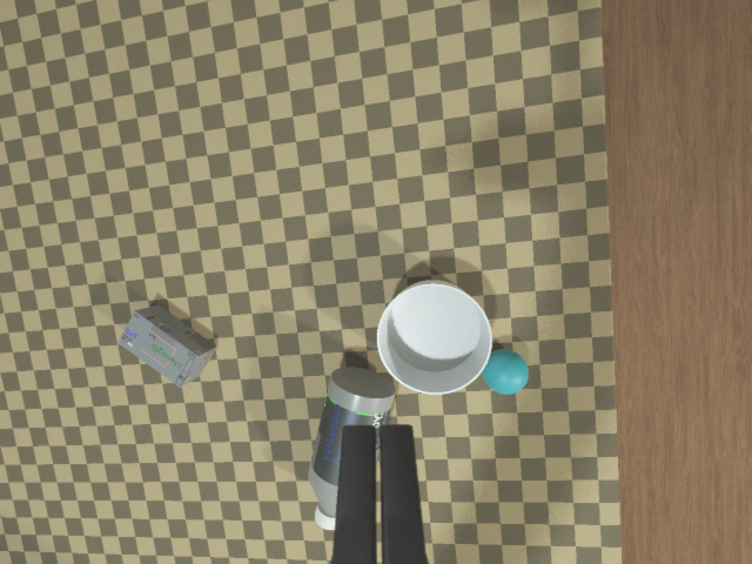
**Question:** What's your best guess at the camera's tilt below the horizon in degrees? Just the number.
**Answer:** 79

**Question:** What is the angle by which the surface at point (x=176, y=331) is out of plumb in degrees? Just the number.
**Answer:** 1

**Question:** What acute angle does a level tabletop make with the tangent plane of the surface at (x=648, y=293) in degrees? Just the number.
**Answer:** 0

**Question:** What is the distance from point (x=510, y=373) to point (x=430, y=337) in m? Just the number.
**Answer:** 0.08

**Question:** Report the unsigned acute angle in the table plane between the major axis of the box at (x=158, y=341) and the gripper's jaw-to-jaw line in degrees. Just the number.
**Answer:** 34

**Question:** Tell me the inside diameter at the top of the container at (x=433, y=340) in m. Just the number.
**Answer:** 0.09

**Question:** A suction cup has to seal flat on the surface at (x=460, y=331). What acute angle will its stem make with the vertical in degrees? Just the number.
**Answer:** 0

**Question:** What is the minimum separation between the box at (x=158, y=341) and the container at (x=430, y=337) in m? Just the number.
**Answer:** 0.18

